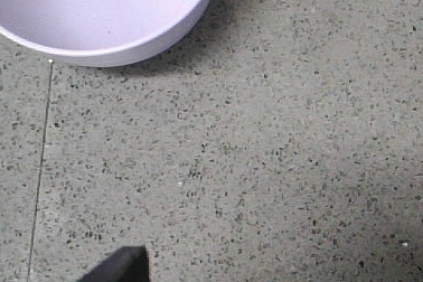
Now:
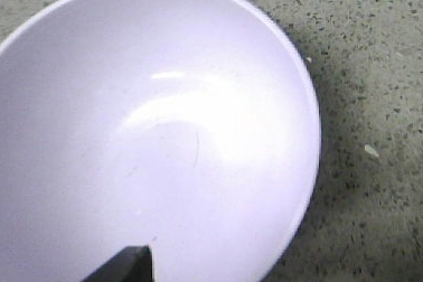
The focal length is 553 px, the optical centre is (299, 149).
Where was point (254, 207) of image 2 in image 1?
[181, 2]
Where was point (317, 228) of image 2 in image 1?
[227, 25]
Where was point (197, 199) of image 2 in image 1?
[139, 4]
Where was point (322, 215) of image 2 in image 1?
[231, 16]
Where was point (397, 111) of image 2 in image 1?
out of view
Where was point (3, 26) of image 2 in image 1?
out of view
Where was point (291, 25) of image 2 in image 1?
out of view
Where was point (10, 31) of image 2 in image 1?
out of view
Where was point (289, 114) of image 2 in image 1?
out of view
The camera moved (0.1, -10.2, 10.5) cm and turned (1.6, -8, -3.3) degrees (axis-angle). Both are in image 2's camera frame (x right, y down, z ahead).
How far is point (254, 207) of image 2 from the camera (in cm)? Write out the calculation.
In image 1: (181, 2)
Lens distortion: small
Corrected for the turn = (181, 2) rotated by (-1.6, 8, 3.3) degrees = (268, 17)
Disparity in y = 17 − 207 = -190 px
Pixels from centre = 17 − 149 = -132 px
Depth = (focal length × move down − pixels from centre × move ahead) / disparity = (553 × (-10.2) − (-132) × 10.5) / (-190) = (-5640.6 − (-1386)) / (-190) = -4254.6 / (-190) = 22.4 cm
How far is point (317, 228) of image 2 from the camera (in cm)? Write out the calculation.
In image 1: (227, 25)
Lens distortion: small
Corrected for the turn = (227, 25) rotated by (-1.6, 8, 3.3) degrees = (311, 40)
Disparity in y = 40 − 228 = -188 px
Pixels from centre = 40 − 149 = -109 px
Depth = (focal length × move down − pixels from centre × move ahead) / disparity = (553 × (-10.2) − (-109) × 10.5) / (-188) = (-5640.6 − (-1144.5)) / (-188) = -4496.1 / (-188) = 23.9 cm
